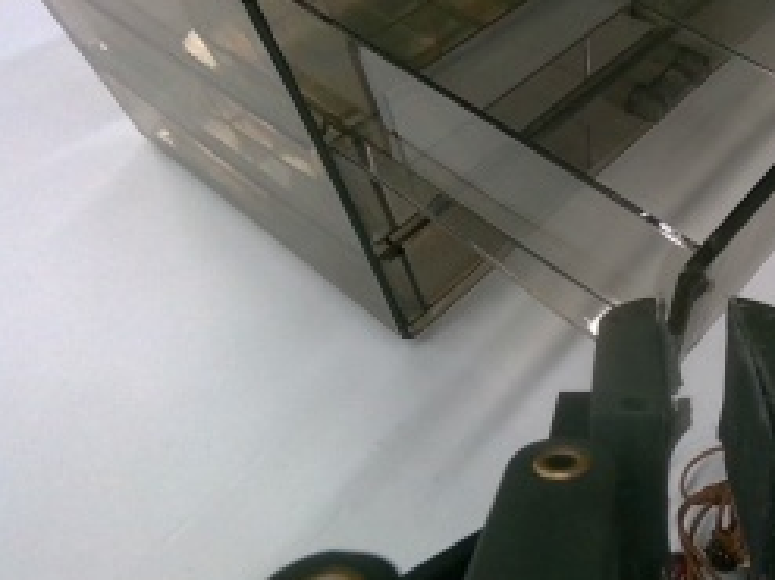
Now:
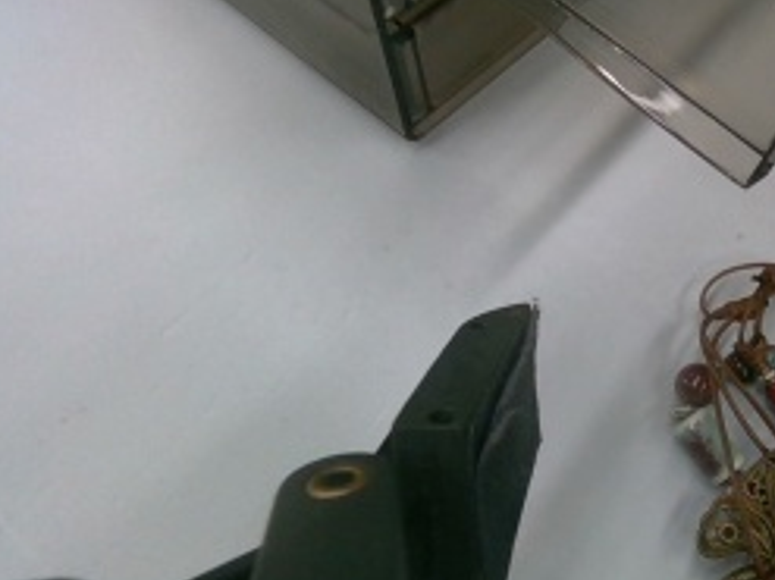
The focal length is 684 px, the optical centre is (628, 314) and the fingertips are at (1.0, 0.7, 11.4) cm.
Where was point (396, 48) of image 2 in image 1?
[385, 265]
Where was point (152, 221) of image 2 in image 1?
[171, 426]
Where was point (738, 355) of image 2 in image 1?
[717, 543]
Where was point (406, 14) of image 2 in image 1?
[395, 234]
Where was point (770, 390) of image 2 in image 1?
out of view
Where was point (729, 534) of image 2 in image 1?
out of view
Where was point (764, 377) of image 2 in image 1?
[743, 566]
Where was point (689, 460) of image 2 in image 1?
out of view
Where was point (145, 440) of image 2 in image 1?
out of view
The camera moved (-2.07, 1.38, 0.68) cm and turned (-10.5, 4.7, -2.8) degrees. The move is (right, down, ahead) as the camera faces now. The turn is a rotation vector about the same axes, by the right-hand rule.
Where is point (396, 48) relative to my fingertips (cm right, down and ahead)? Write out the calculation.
Same point in image 1: (385, 265)
Lens distortion: small
Corrected for the turn = (385, 265) rotated by (10.5, -4.7, 2.8) degrees = (316, 118)
Parallax in x = 316 − 396 = -80 px
Pixels from centre = 316 − 628 = -312 px
Depth = (focal length × move right − pixels from centre × move ahead) ÷ parallax = (684 × (-2.07) − (-312) × 0.68) ÷ (-80) = (-1415.88 − (-212.16)) ÷ (-80) = -1203.72 ÷ (-80) = 15.0 cm
Right of the camera = (x − centre x) × depth ÷ focal length = (396 − 628) × 15.0 ÷ 684 = -5.1 cm
Down from the camera = (y − centre y) × depth ÷ focal length = (48 − 314) × 15.0 ÷ 684 = -5.8 cm
Offset = (right, down, depth) − fingertips = (-5.1, -5.8, 15.0) − (1.0, 0.7, 11.4) = (-6.1, -6.5, 3.6) cm
Would the fingertips close on that exact spot? no
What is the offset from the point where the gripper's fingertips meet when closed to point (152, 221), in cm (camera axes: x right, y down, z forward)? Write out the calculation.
Same point in image 1: (171, 426)
Lens distortion: small
Corrected for the turn = (171, 426) rotated by (10.5, -4.7, 2.8) degrees = (88, 278)
Parallax in x = 88 − 152 = -64 px
Pixels from centre = 88 − 628 = -540 px
Depth = (focal length × move right − pixels from centre × move ahead) ÷ parallax = (684 × (-2.07) − (-540) × 0.68) ÷ (-64) = (-1415.88 − (-367.2)) ÷ (-64) = -1048.68 ÷ (-64) = 16.4 cm
Right of the camera = (x − centre x) × depth ÷ focal length = (152 − 628) × 16.4 ÷ 684 = -11.4 cm
Down from the camera = (y − centre y) × depth ÷ focal length = (221 − 314) × 16.4 ÷ 684 = -2.2 cm
Offset = (right, down, depth) − fingertips = (-11.4, -2.2, 16.4) − (1.0, 0.7, 11.4) = (-12.4, -2.9, 5.0) cm
Would the fingertips close on that exact spot? no
